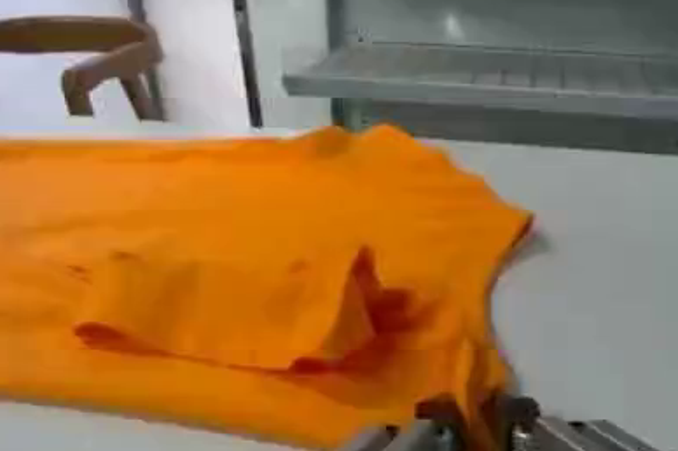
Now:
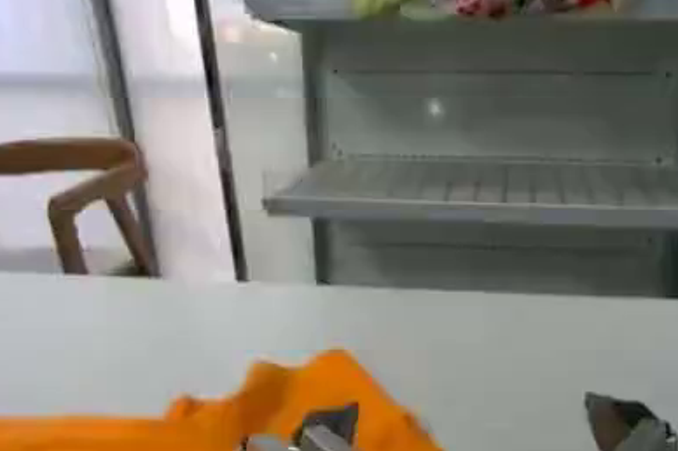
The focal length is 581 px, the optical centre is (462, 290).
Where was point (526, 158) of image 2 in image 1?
[556, 50]
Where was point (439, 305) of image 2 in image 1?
[473, 153]
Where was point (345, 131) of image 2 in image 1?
[367, 15]
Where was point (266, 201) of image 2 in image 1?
[285, 79]
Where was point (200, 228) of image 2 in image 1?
[215, 120]
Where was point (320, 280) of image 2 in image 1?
hidden
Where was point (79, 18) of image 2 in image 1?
out of view
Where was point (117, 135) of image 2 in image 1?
[129, 16]
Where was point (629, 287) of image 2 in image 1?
hidden
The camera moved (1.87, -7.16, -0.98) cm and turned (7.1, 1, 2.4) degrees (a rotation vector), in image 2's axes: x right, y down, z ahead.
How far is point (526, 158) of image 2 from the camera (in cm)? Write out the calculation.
Same point in image 1: (556, 50)
Lens distortion: small
Corrected for the turn = (556, 50) rotated by (-7.1, -1, -2.4) degrees = (534, 128)
Parallax in y = 128 - 158 = -30 px
Pixels from centre = 128 - 290 = -162 px
Depth = (focal length * move down - pixels from centre * move ahead) / parallax = (581 * (-7.16) - (-162) * (-0.98)) / (-30) = (-4159.96 - 158.76) / (-30) = -4318.72 / (-30) = 144.0 cm
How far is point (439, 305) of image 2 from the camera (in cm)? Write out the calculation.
Same point in image 1: (473, 153)
Lens distortion: small
Corrected for the turn = (473, 153) rotated by (-7.1, -1, -2.4) degrees = (459, 227)
Parallax in y = 227 - 305 = -78 px
Pixels from centre = 227 - 290 = -63 px
Depth = (focal length * move down - pixels from centre * move ahead) / parallax = (581 * (-7.16) - (-63) * (-0.98)) / (-78) = (-4159.96 - 61.74) / (-78) = -4221.7 / (-78) = 54.1 cm
